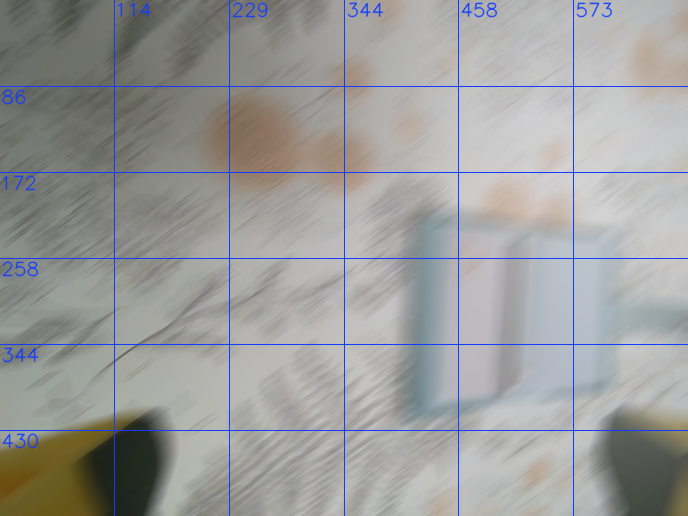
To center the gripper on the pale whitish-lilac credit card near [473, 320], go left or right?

right

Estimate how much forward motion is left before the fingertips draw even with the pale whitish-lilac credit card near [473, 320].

13.5cm

